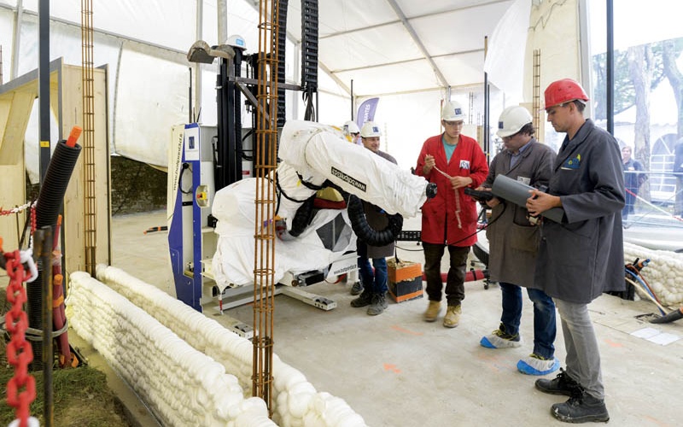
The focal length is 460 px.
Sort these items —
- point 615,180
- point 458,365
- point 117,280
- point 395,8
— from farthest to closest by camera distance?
point 395,8, point 117,280, point 458,365, point 615,180

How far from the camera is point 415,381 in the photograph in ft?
8.71

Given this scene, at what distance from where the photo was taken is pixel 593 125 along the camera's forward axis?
2.15 metres

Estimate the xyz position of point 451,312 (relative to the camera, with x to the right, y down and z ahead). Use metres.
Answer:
(0.82, 0.75, 3.46)

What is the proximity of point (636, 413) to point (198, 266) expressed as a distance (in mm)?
2930

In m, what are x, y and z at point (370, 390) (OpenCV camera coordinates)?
(0.16, 0.98, 2.56)

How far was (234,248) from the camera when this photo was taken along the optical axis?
9.84 ft

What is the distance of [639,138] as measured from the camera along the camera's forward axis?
5.06 meters

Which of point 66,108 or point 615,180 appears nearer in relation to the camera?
point 615,180

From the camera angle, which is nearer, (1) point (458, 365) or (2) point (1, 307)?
(1) point (458, 365)

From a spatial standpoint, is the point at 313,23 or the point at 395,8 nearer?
the point at 313,23

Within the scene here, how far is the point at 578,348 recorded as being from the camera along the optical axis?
2227 mm

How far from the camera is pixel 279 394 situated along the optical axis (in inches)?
72.3

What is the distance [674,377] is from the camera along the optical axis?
8.68 ft

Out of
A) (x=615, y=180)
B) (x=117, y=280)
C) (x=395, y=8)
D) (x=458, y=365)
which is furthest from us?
(x=395, y=8)

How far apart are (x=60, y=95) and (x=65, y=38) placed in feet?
19.6

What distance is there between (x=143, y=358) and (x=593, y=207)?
2.38 metres

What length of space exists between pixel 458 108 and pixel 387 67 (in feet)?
30.6

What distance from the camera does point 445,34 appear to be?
33.4 ft

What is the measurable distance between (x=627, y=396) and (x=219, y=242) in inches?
99.4

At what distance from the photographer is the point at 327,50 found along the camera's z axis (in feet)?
38.9

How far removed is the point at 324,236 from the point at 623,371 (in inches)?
81.4

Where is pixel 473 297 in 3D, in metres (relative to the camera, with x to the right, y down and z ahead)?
(1.19, 0.76, 4.16)
